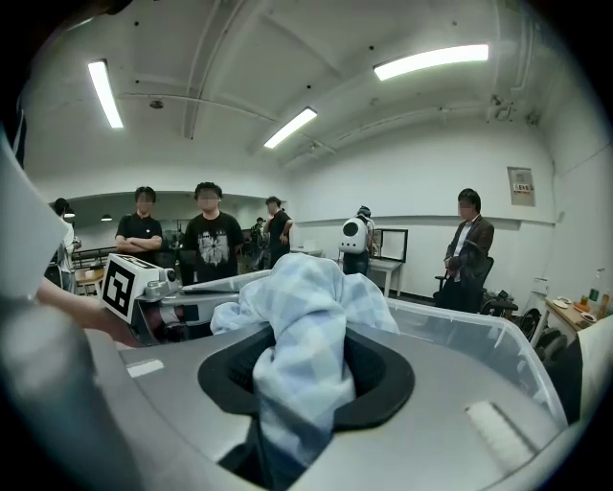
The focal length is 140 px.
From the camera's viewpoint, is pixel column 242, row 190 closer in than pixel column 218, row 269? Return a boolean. false
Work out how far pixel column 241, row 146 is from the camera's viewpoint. approx. 9.6 feet
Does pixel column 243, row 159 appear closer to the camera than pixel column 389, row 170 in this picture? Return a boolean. false
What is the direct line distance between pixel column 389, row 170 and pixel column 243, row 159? approx. 10.5 feet
